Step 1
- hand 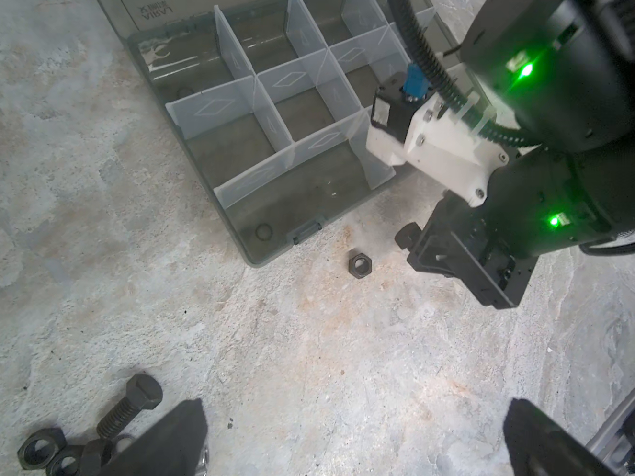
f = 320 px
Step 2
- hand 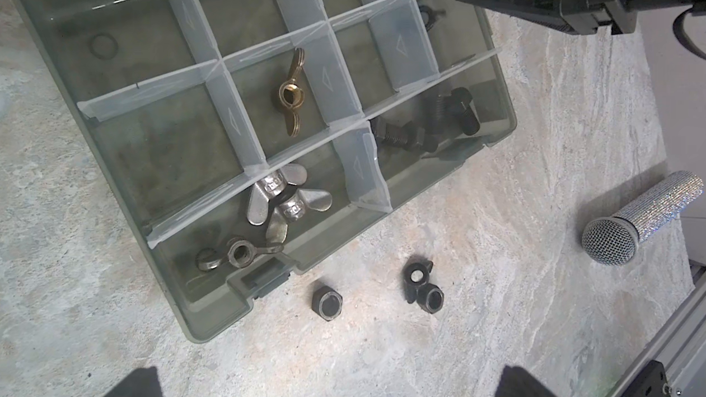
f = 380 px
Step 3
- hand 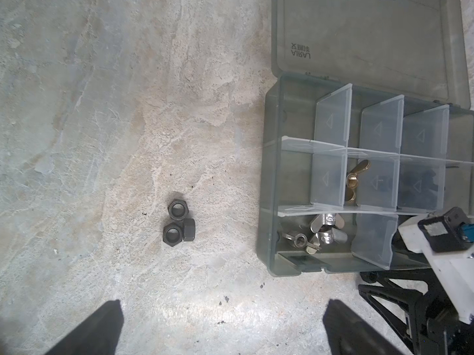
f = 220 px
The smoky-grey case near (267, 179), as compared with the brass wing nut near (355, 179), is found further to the left in the image.
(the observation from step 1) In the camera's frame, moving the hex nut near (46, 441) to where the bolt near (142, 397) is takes 6 cm to the right, 3 cm up and 1 cm forward.
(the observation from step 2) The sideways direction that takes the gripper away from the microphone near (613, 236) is left.
